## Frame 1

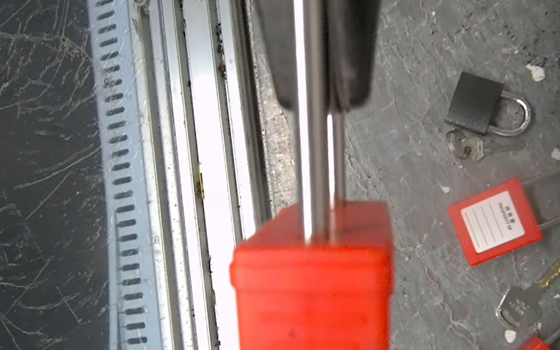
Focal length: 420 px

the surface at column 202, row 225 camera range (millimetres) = 337
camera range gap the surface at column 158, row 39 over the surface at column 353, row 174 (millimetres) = 71
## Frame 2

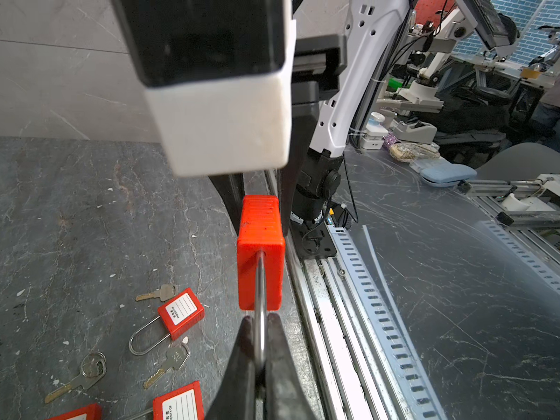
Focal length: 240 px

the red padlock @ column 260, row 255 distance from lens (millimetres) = 98
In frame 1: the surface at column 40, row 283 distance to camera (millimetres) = 376
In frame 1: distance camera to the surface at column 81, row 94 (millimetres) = 387
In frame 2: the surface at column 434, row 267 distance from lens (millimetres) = 448
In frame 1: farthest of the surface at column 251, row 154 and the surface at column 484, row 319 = surface at column 251, row 154
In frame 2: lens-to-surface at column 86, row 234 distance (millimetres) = 361
